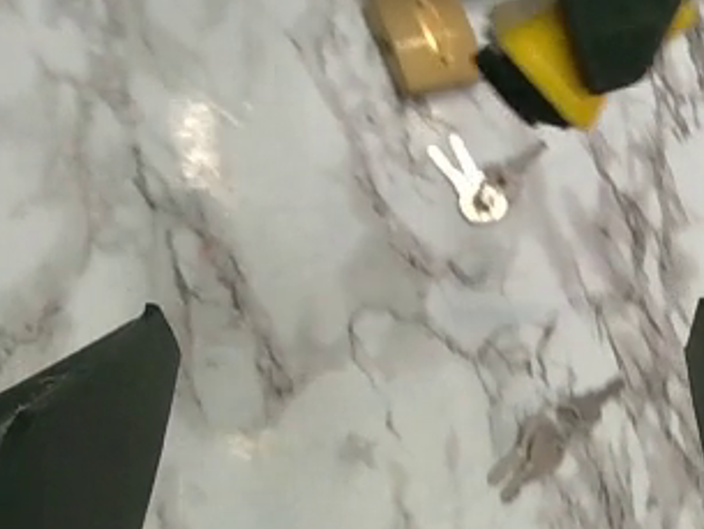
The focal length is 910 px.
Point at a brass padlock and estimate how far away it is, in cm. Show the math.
Position in the image: (421, 21)
Opposite edges: (379, 47), (472, 27)
Apparent span = √((472 − 379)² + (47 − 27)²) = 95 px
True span ≈ 4.8 cm
Distance = focal length × true span / apparent span = 910 × 4.8 / 95 = 46.0 cm
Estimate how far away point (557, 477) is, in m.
0.406
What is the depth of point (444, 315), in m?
0.414
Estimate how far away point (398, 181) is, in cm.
43.0
